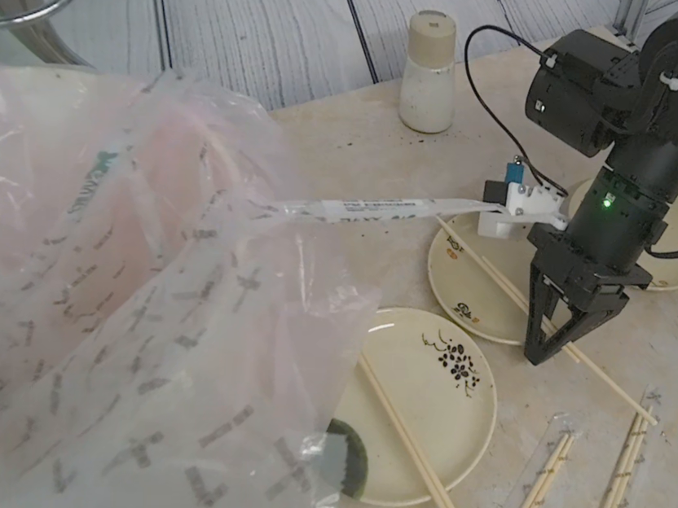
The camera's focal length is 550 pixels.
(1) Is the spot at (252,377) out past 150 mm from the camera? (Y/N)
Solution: Y.
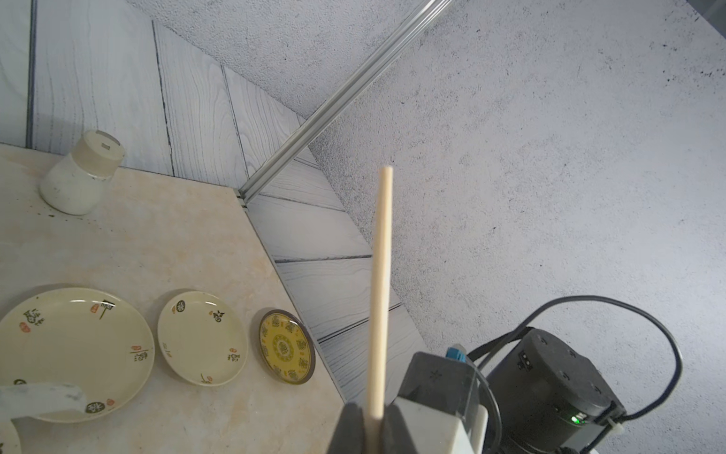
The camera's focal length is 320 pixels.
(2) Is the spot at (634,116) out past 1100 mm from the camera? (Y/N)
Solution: N.
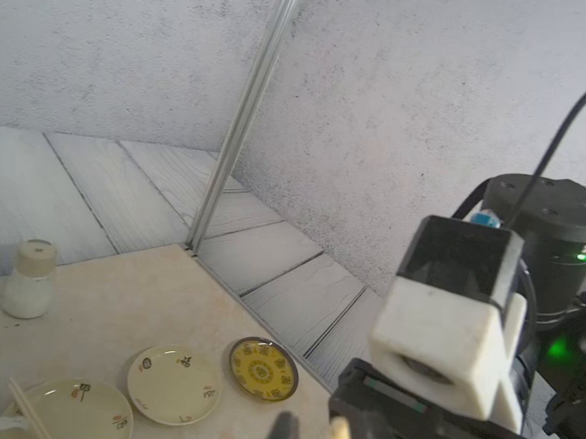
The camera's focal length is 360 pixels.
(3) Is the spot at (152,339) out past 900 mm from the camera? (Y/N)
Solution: N.
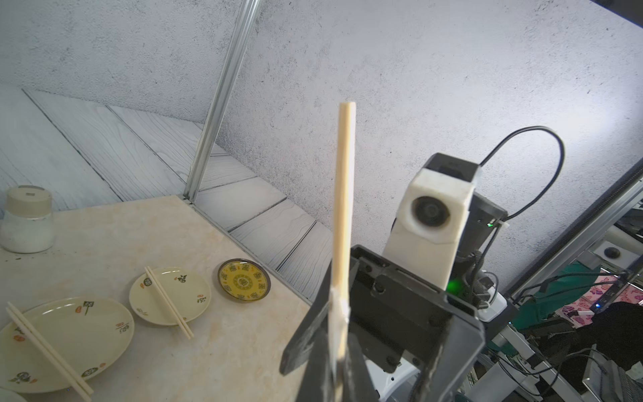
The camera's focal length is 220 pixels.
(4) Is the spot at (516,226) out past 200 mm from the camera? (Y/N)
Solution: Y.
